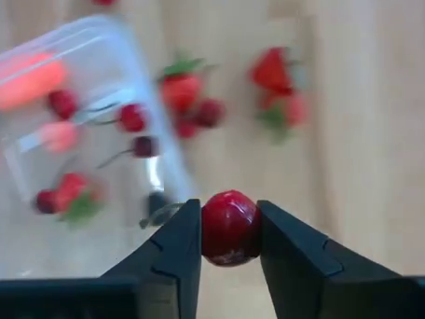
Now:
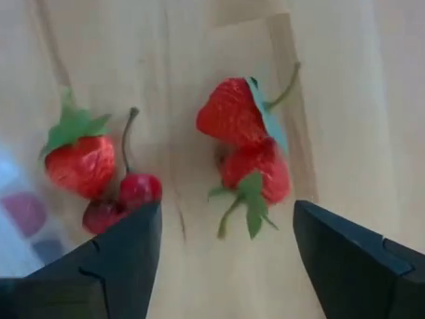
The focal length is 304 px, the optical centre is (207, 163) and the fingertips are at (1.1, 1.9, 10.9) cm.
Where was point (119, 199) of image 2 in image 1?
[201, 114]
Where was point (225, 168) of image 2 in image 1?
[265, 101]
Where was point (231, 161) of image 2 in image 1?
[269, 99]
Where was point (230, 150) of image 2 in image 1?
[270, 94]
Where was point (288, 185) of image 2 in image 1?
[304, 114]
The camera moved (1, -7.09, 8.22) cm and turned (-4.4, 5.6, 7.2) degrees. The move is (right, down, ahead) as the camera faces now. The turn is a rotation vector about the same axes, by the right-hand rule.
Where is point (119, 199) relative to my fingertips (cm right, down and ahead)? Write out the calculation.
Match in image 1: (201, 114)
Lens distortion: small
Without the rotation = (201, 114) rotated by (4.4, -5.6, -7.2) degrees = (163, 92)
Disparity in y = 92 - 199 = -107 px
Pixels from centre = 92 - 163 = -71 px
Depth = (focal length · move down - pixels from centre · move ahead) / disparity = (304 · (-7.09) - (-71) · 8.22) / (-107) = (-2155.36 - (-583.62)) / (-107) = -1571.74 / (-107) = 14.7 cm
Right of the camera = (x - centre x) · depth / focal length = (119 - 207) · 14.7 / 304 = -4.3 cm
Down from the camera = (y - centre y) · depth / focal length = (199 - 163) · 14.7 / 304 = 1.7 cm
From the fingertips = (right, down, depth) - fingertips = (-4.3, 1.7, 14.7) - (1.1, 1.9, 10.9) = (-5.4, -0.2, 3.8) cm
Would closing now pinch that exact spot? no
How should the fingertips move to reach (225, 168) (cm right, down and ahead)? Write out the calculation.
Match in image 1: (265, 101)
Lens distortion: small
Without the rotation = (265, 101) rotated by (4.4, -5.6, -7.2) degrees = (226, 72)
Disparity in y = 72 - 168 = -96 px
Pixels from centre = 72 - 163 = -91 px
Depth = (focal length · move down - pixels from centre · move ahead) / disparity = (304 · (-7.09) - (-91) · 8.22) / (-96) = (-2155.36 - (-748.02)) / (-96) = -1407.34 / (-96) = 14.7 cm
Right of the camera = (x - centre x) · depth / focal length = (225 - 207) · 14.7 / 304 = 0.9 cm
Down from the camera = (y - centre y) · depth / focal length = (168 - 163) · 14.7 / 304 = 0.2 cm
From the fingertips = (right, down, depth) - fingertips = (0.9, 0.2, 14.7) - (1.1, 1.9, 10.9) = (-0.2, -1.7, 3.8) cm
Would closing now pinch that exact spot? no
